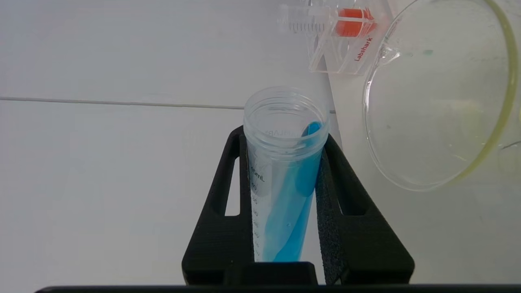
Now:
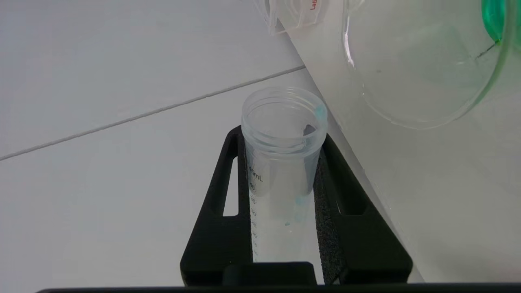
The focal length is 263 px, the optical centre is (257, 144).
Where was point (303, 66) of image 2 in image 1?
[333, 111]
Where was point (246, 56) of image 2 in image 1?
[283, 83]
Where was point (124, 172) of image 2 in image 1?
[134, 147]
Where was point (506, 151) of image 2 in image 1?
[505, 255]
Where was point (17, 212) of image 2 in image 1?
[29, 148]
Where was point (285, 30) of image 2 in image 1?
[326, 71]
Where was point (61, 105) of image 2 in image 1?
[104, 70]
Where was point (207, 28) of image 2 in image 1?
[257, 47]
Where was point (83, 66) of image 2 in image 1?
[137, 44]
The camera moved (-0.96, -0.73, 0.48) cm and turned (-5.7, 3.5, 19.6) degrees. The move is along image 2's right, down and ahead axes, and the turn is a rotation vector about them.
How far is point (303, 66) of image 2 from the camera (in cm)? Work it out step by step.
In image 1: (333, 111)
Lens distortion: small
With the camera's turn undone = (333, 111) rotated by (5.7, -3.5, -19.6) degrees = (298, 64)
Disparity in x = 298 − 303 = -5 px, too small to triangulate
Estimated depth ≈ 44.1 cm
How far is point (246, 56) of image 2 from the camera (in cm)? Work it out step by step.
In image 1: (283, 83)
Lens distortion: small
With the camera's turn undone = (283, 83) rotated by (5.7, -3.5, -19.6) degrees = (241, 53)
Disparity in x = 241 − 246 = -5 px, too small to triangulate
Estimated depth ≈ 43.6 cm
